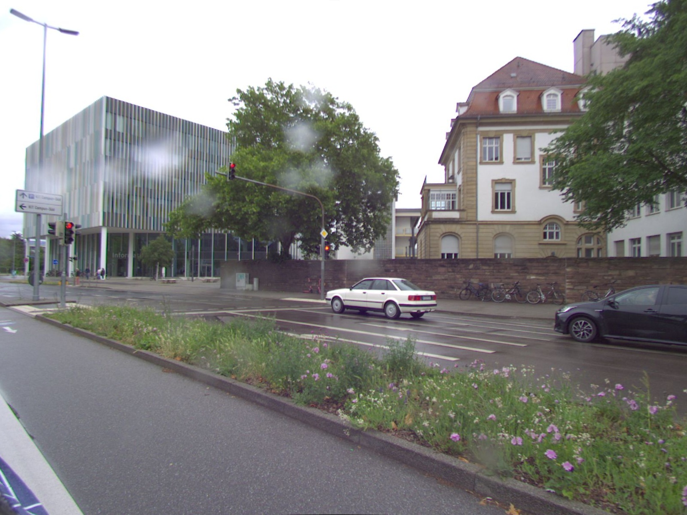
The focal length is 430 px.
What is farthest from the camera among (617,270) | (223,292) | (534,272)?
(223,292)

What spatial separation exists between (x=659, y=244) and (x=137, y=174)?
231 feet

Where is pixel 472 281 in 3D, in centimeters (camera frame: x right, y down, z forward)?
(702, 127, 2345)

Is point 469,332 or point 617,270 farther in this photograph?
point 617,270

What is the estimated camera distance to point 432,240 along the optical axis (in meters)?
38.8

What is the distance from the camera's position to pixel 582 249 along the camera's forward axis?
37.4 metres

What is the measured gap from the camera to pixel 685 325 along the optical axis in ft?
30.0

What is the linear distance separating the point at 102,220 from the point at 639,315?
71456 millimetres

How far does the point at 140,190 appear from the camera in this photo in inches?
2776

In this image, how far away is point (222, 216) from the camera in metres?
31.7

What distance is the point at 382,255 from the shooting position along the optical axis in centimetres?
6447

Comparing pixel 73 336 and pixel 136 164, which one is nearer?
pixel 73 336

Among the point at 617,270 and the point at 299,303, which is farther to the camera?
the point at 299,303

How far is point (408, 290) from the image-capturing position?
14.4 meters

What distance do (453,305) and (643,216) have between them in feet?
65.2

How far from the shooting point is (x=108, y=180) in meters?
66.6

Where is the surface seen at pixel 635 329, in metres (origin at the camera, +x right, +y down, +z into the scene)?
(6.55, 1.58, 9.71)

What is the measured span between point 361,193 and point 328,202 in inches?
298

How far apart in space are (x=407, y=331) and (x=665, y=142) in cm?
1185

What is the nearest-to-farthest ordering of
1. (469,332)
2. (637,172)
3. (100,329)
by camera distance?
(100,329) < (469,332) < (637,172)

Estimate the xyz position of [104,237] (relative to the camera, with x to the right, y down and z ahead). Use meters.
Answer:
(-37.31, -2.97, 66.40)

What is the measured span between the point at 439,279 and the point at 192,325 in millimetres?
17339

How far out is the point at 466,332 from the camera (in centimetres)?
1211
